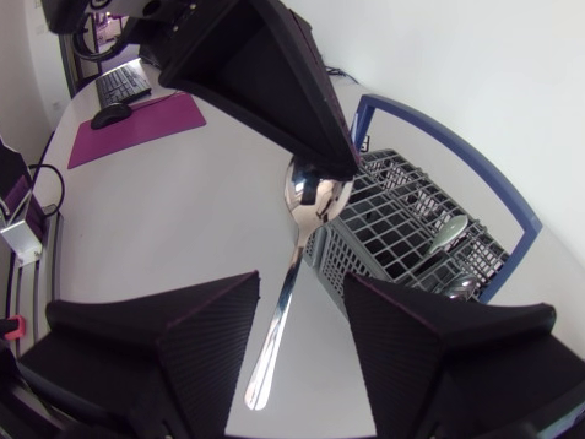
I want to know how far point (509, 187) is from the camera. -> 15.7 cm
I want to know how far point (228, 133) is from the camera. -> 57.3 cm
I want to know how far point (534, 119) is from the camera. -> 40.9 cm
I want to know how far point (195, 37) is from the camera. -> 7.4 cm
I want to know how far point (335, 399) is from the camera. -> 24.5 cm
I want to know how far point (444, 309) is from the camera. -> 6.2 cm
